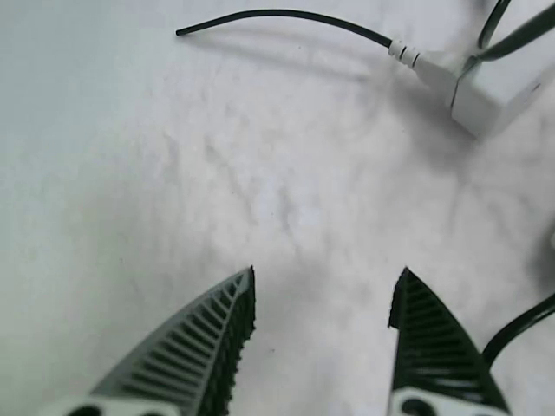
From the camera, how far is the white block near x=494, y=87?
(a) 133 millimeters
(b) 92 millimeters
(a)

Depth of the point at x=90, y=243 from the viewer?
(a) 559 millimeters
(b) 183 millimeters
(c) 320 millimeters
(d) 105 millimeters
(b)

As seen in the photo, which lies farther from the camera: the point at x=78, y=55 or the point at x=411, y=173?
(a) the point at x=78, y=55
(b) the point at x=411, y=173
(a)

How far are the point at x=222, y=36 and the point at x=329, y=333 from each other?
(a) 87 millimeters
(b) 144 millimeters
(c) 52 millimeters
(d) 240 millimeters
(b)

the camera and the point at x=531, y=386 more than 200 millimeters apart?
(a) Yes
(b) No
(b)

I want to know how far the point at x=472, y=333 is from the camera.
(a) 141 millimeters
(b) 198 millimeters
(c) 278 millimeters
(a)

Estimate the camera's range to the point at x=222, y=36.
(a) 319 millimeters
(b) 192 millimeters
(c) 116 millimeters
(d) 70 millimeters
(b)

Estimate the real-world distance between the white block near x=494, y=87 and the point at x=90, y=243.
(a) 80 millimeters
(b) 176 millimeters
(b)

